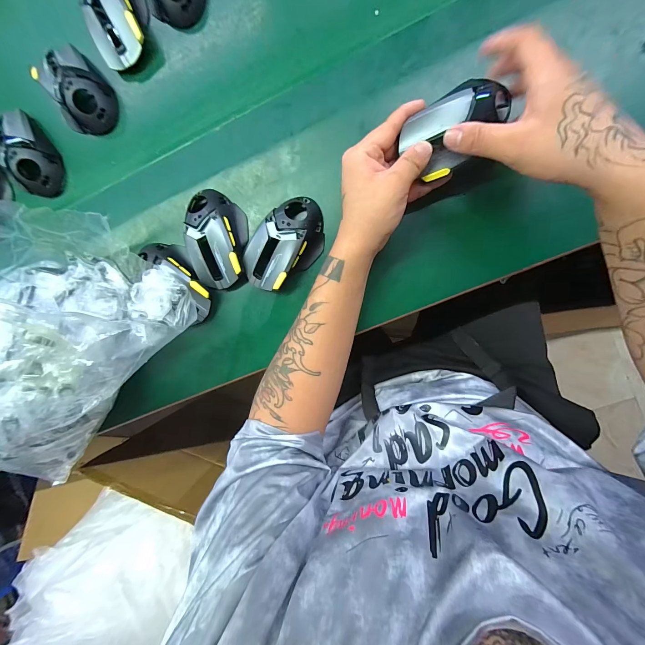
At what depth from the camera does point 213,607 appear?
0.196 meters

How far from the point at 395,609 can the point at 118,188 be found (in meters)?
0.504

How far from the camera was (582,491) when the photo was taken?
0.223 m

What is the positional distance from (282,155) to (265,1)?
179 mm

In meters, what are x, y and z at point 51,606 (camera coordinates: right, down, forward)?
(-0.494, 0.517, 0.556)

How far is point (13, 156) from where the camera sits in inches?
14.74

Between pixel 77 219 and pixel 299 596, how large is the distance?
409mm

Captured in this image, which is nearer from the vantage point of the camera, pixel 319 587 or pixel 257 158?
pixel 319 587

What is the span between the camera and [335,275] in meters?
0.317

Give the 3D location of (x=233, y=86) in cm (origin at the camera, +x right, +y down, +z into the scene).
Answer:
(-10.8, -28.4, 36.7)

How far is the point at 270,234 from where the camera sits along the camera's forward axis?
34.8 centimetres

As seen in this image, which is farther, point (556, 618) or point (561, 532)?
point (561, 532)

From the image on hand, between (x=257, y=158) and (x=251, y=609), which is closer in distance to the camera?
(x=251, y=609)

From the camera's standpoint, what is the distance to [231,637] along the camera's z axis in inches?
6.93

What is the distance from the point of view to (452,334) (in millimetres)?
502

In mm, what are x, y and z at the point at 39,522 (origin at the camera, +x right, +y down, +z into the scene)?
(-671, 475, 724)

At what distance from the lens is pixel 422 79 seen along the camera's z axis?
33.7 centimetres

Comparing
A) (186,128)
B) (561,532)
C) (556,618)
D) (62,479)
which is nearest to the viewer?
(556,618)

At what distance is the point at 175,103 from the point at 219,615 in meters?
0.508

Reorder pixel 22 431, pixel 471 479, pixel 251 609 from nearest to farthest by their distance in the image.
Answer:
pixel 251 609 → pixel 471 479 → pixel 22 431

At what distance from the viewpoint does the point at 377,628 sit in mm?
175

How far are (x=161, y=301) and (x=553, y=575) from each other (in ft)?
1.322

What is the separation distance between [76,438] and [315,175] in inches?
17.21
